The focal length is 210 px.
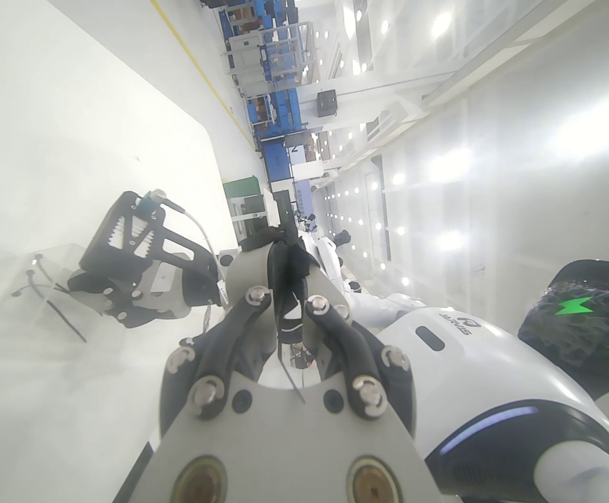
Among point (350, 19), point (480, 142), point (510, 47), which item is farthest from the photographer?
point (350, 19)

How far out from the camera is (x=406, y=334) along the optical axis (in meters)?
0.446

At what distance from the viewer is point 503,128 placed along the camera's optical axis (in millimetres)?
3459

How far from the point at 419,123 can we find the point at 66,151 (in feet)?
19.984

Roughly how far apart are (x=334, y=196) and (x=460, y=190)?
10.102ft

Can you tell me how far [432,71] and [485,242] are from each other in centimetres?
336.9

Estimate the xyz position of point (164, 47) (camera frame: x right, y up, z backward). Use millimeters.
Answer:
(-1139, 1789, -1885)

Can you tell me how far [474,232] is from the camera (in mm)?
4067

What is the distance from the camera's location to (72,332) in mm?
238

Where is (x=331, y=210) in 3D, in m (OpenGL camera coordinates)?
(1.191, 1.208, -6.467)

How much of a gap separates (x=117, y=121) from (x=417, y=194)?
580.5cm

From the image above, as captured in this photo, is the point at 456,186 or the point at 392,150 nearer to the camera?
the point at 456,186

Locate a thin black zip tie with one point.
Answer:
(292, 381)

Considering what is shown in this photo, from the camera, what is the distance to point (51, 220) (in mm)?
237

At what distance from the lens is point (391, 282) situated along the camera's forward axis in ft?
20.204

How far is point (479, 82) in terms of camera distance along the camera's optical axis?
367.4 centimetres

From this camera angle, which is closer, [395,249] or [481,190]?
[481,190]

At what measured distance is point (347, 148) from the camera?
6246mm
